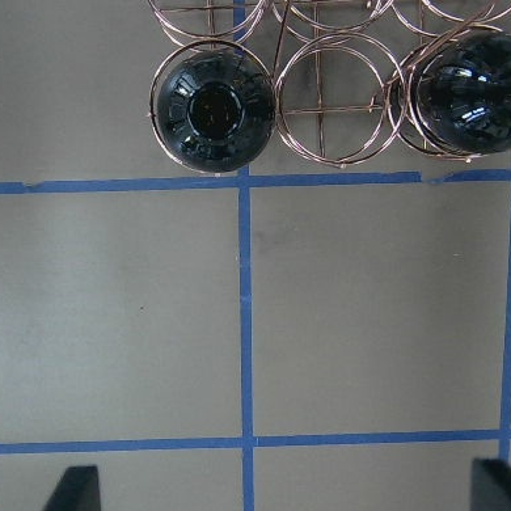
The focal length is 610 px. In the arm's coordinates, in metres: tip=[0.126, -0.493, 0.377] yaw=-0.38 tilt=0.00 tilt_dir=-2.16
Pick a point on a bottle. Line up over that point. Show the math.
Bottle: pixel (216, 94)
Spot straight below the gripper: (251, 277)
Error right in the image ≈ -0.019 m
Error up in the image ≈ 0.116 m
Image right, in the arm's axes = (cos(yaw), sin(yaw)) = (cos(-0.38), sin(-0.38)) = (0.929, -0.371)
Image up, in the arm's axes = (-sin(yaw), cos(yaw)) = (0.371, 0.929)
Move = error right × image right + error up × image up = -0.019 × (0.929, -0.371) + 0.116 × (0.371, 0.929) = (0.025, 0.115) m
New position = tip + move = (0.126, -0.493) + (0.025, 0.115) = (0.151, -0.378) m
Distance to move = √(0.025² + 0.115²) = 0.118 m
Lined up to begin with (within 0.02 m)? 0.118 ≥ 0.02, so no
